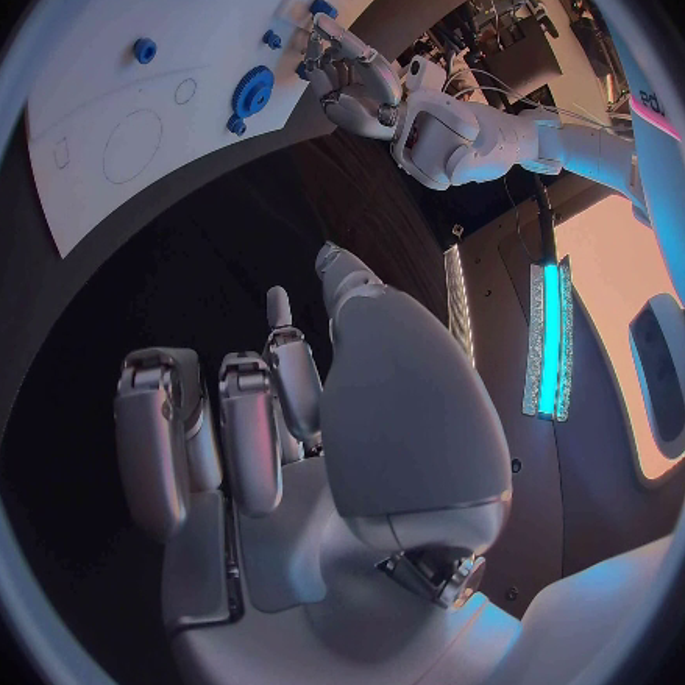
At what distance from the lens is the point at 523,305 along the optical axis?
1.402 m

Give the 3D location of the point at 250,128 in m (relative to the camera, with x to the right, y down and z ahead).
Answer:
(-0.144, -0.268, 0.243)

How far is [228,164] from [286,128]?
16.3 centimetres

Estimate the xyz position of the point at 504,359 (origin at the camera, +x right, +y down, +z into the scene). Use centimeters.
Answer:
(127.7, 11.9, 137.1)

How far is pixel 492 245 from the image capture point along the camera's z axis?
6.570ft

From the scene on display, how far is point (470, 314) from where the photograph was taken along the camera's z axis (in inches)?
73.48

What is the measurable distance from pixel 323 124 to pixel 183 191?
0.476 meters

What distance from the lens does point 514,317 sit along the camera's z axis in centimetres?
144.2

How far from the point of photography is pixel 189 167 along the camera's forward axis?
20.6cm

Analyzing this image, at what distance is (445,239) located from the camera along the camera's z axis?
2626 millimetres

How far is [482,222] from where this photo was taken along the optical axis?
225.7 centimetres

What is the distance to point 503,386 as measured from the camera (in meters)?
1.293

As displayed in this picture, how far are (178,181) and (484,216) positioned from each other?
311.6cm

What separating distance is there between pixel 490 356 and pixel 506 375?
0.208 meters

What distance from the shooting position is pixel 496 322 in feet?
5.147

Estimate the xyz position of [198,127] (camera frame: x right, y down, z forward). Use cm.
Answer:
(-16.3, -19.5, 15.4)

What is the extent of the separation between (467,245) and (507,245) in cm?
65.2
